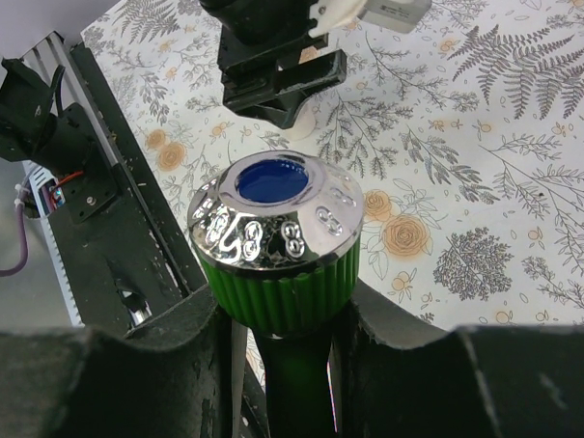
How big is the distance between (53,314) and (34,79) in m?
0.26

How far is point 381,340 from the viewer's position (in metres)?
0.07

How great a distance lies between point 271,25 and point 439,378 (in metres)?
0.26

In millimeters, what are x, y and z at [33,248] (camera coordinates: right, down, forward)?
(-328, 37, 475)

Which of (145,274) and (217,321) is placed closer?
(217,321)

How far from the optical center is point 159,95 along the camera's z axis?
1.658 ft

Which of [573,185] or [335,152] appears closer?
[573,185]

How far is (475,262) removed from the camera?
309mm

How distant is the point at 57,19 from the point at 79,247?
45.6cm

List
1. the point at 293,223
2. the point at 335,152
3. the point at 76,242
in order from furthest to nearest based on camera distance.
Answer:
1. the point at 76,242
2. the point at 335,152
3. the point at 293,223

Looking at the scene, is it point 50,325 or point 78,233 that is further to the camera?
point 78,233

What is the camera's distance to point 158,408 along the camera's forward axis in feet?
0.18

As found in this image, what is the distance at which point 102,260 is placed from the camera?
42.8 centimetres

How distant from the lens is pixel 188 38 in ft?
1.73

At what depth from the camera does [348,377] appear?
97mm

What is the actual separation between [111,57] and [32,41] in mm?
203

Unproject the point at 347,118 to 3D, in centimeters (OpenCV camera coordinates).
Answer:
(5.8, -10.6, 39.8)

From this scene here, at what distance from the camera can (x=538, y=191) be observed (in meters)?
0.31

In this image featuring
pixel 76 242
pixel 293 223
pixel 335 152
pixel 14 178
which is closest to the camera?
pixel 293 223

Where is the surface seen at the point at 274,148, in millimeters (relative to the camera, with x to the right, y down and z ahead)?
(-19, -78, 414)

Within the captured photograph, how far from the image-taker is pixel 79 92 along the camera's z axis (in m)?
0.56

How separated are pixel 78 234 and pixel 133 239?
0.08 metres

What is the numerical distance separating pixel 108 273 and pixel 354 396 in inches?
15.53
